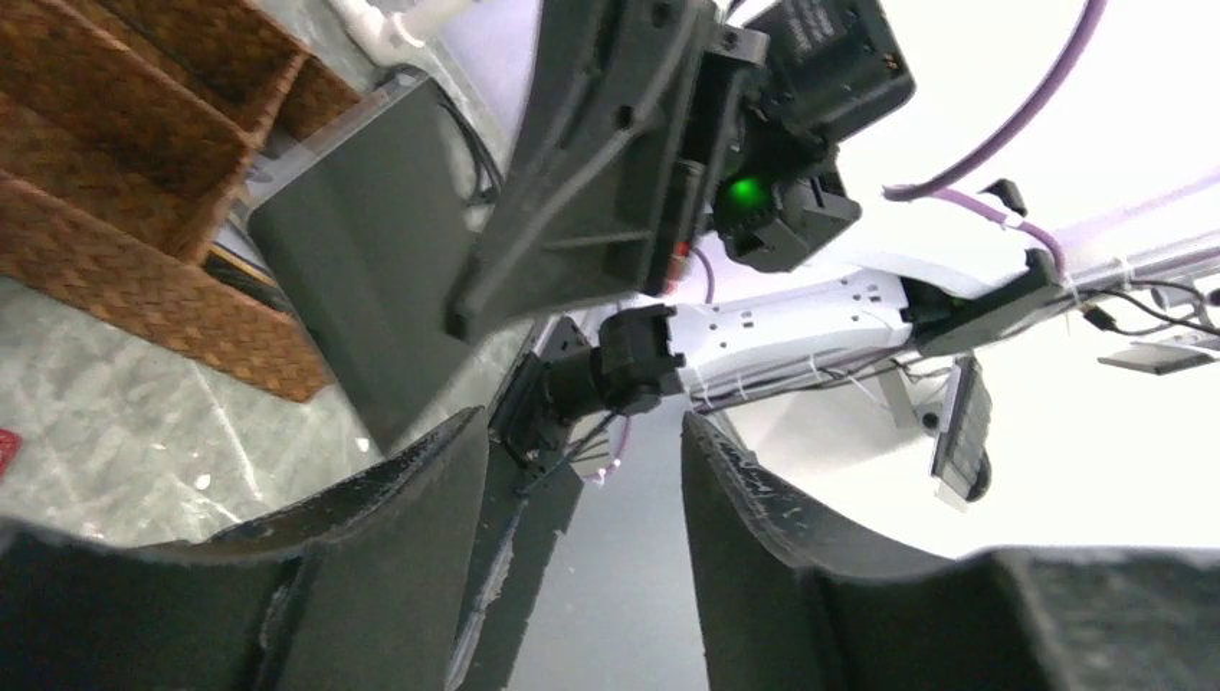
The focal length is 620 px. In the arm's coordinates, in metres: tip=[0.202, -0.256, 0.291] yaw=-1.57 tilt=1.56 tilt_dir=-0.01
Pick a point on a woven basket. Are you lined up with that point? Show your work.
Woven basket: at (150, 87)
Where the gripper would land if lowered vertically: (89, 604)
Error right in the image ~ -0.104 m, ignoring height (the point only appears right of the landing spot because of the viewpoint)
Error up in the image ~ 0.213 m
Image right, in the arm's axes = (cos(yaw), sin(yaw)) = (cos(-1.57), sin(-1.57)) = (0.001, -1.000)
Image up, in the arm's axes = (-sin(yaw), cos(yaw)) = (1.000, 0.001)
Move = error right * image right + error up * image up = -0.104 * (0.001, -1.000) + 0.213 * (1.000, 0.001) = (0.213, 0.104) m
New position = tip + move = (0.202, -0.256) + (0.213, 0.104) = (0.415, -0.152) m
Distance to move = sqrt(0.213**2 + 0.104**2) = 0.237 m
Lined up (within 0.02 m)? 0.237 >= 0.02, so no
